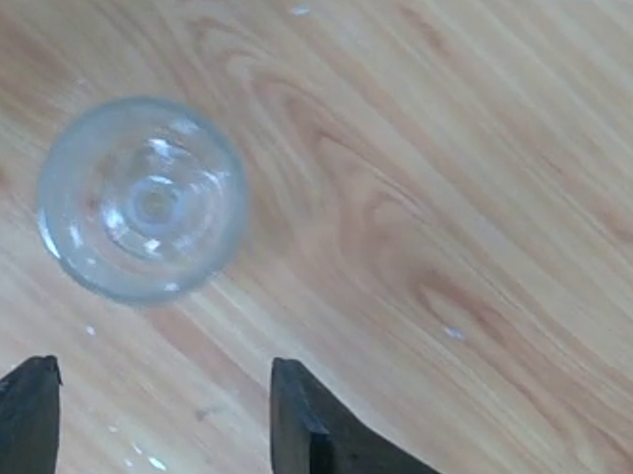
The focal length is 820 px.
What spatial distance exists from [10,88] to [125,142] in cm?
5.8

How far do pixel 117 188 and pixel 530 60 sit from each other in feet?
0.65

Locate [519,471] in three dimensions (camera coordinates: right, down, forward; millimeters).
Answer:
(94, 111, 403)

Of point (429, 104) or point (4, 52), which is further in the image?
point (429, 104)

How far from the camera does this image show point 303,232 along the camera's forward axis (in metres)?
0.38

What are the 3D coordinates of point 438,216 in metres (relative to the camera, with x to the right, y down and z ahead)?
(0.055, -0.009, 0.393)

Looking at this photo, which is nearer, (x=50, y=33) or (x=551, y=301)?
(x=50, y=33)

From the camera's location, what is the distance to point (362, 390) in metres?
0.39

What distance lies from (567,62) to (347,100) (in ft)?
0.34

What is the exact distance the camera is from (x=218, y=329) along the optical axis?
380 mm

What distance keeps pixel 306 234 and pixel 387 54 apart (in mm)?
89

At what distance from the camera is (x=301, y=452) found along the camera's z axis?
0.10 metres

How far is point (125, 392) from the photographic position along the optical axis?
1.228ft

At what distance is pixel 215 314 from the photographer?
37.9 cm

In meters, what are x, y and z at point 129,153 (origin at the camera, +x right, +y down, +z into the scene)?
(-0.086, -0.038, 0.371)

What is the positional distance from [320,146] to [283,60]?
0.04 metres

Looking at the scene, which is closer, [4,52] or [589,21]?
[4,52]

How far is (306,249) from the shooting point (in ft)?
1.26

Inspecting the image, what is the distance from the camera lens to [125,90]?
1.215 ft

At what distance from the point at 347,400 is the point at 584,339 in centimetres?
11.5

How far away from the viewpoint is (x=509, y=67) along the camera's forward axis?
39.5cm
